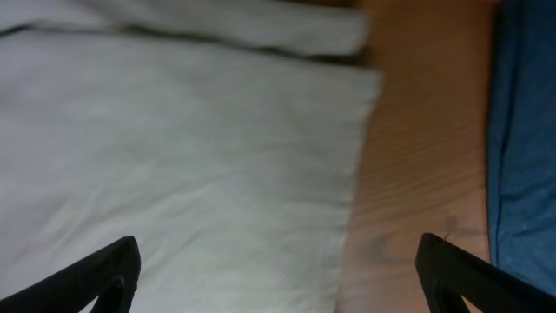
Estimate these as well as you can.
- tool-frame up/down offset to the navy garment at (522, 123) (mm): 7 up
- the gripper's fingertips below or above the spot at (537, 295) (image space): above
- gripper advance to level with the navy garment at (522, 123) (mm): 127
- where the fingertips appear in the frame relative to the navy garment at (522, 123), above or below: below
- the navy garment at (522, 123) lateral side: right
